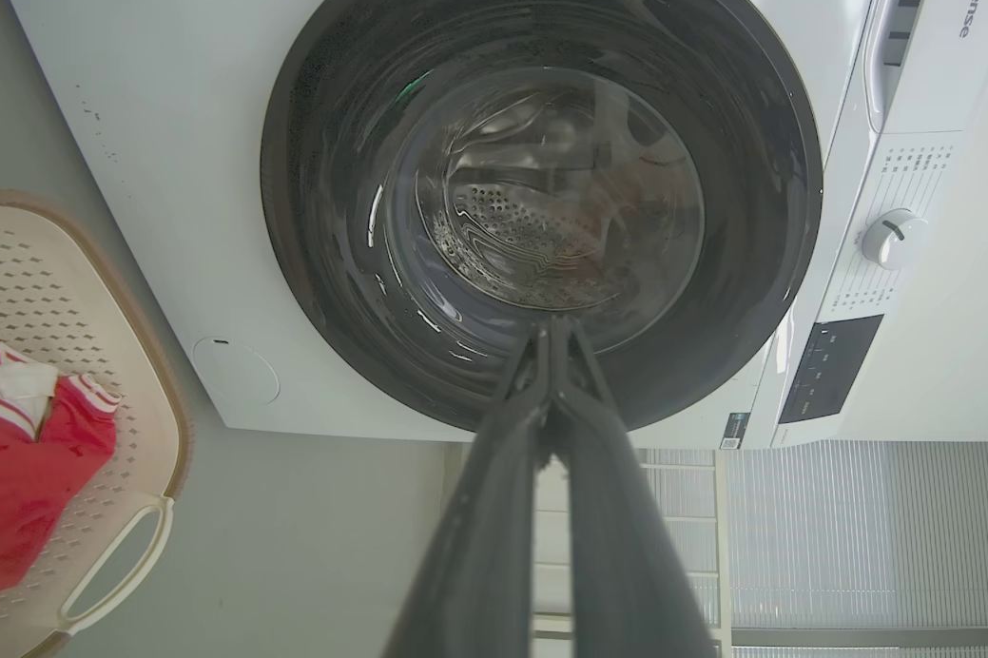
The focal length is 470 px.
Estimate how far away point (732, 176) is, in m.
0.401
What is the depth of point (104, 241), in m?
0.475
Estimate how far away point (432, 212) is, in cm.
50.9
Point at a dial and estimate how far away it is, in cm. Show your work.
Location: (894, 238)
Endpoints: (878, 265), (911, 212)
Apparent span = √((911 - 878)² + (265 - 212)²) = 62 px
Actual span ≈ 5.6 cm
Depth = focal length · actual span / apparent span = 470 · 5.6 / 62 = 42.5 cm
